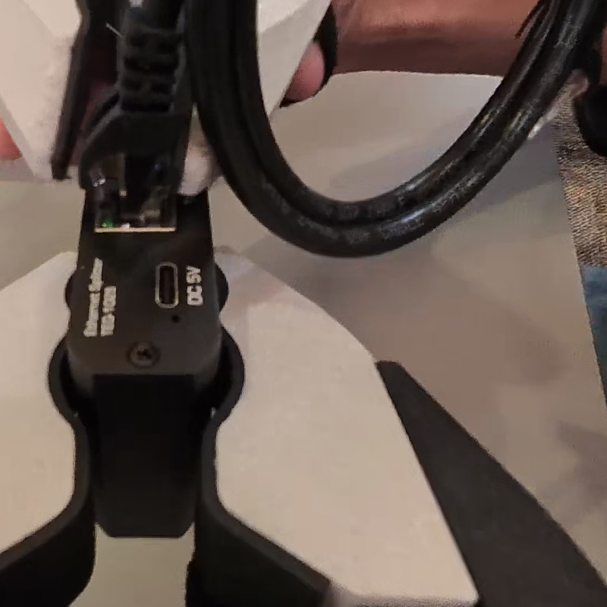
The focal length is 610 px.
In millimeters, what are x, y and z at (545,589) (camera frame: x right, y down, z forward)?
(23, 29, 71)

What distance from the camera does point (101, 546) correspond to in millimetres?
234

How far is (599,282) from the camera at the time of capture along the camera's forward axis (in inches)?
17.67

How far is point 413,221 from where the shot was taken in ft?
0.40

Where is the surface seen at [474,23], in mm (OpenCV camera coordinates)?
(63, -113, 271)

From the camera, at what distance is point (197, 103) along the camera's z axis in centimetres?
8.7

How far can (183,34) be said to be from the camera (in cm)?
8.1

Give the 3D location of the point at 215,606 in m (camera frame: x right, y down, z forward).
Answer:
(-0.036, 0.113, 0.227)

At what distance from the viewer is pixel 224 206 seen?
33.8cm

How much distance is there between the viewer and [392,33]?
0.865 ft

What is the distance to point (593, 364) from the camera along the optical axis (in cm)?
29.7

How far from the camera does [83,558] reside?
0.230ft
